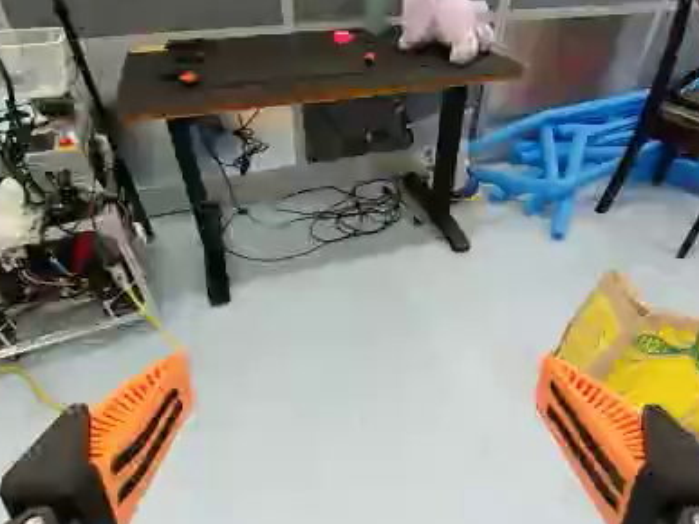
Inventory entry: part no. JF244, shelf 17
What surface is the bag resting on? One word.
Floor
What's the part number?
The part number is JF244.
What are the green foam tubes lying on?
The tubes are blue, and they're on the floor.
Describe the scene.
Two orange gripper fingers reach into view above a pale floor. Behind them is a dark-topped table with a pink plush on it and tangled black cables underneath. Blue foam tubes and a brown and yellow bag are on the right, and a metal-framed cart full of wires and equipment is on the left.
depth of the dark-topped table at (257,73)
(in feet)
3.9 feet
